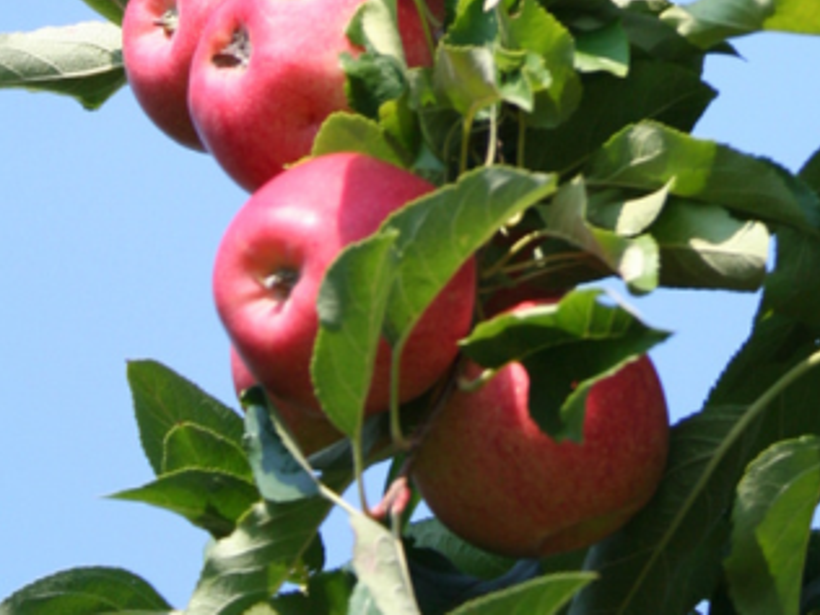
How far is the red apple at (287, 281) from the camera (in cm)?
275.3
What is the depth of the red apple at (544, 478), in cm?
276.7
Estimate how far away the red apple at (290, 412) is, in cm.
279.5
